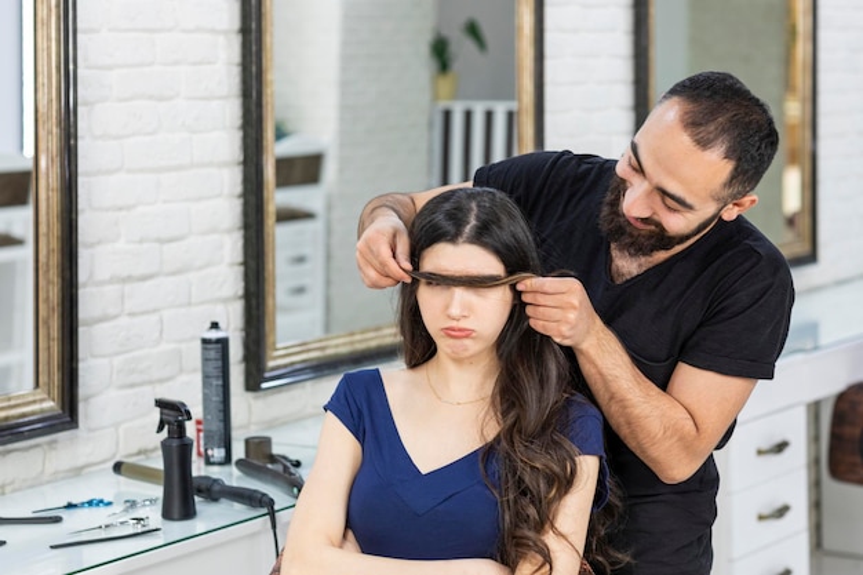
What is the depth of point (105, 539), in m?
2.442
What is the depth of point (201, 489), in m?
2.686
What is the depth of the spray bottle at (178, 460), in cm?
257.4
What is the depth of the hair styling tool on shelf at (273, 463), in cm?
283.1
